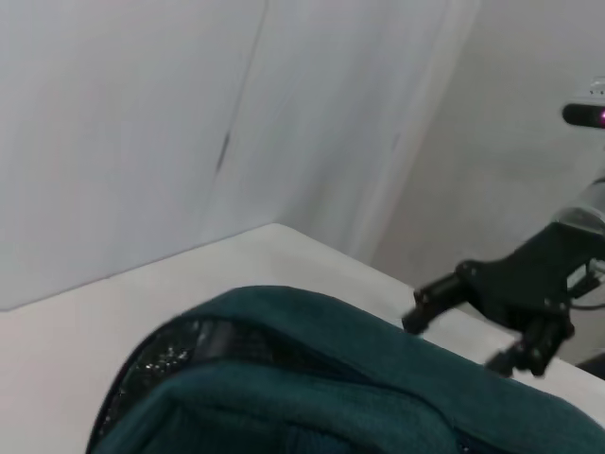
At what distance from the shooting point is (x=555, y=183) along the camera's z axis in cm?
144.8

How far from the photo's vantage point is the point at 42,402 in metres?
0.363

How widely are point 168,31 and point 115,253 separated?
20.0cm

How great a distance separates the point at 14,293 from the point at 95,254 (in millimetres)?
80

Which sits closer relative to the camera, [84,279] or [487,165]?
[84,279]

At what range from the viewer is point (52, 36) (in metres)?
0.356

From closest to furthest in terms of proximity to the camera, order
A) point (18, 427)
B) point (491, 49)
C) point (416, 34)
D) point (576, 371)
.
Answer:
point (18, 427)
point (576, 371)
point (416, 34)
point (491, 49)

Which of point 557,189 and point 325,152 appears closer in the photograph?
point 325,152

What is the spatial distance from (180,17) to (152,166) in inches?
5.11

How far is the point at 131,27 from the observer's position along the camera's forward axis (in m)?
0.412

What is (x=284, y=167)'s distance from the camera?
0.775 m

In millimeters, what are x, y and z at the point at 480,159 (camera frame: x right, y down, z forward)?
(477, -182, 1501)

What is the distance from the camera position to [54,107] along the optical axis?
0.382 metres

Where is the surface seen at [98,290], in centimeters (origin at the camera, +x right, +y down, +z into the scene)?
(-17.4, 5.4, 50.9)

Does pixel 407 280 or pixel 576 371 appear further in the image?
pixel 407 280

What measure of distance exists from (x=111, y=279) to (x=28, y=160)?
6.93 inches

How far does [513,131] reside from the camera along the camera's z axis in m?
1.461

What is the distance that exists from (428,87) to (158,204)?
92.1cm

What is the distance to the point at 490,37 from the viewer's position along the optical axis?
144.3 cm

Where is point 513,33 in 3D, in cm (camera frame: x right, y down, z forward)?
(53.1, -48.0, 142.2)

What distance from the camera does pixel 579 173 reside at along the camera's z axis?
4.676 feet

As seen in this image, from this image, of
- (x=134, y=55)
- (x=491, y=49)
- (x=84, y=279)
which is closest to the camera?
(x=134, y=55)

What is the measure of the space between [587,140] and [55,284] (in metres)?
1.323
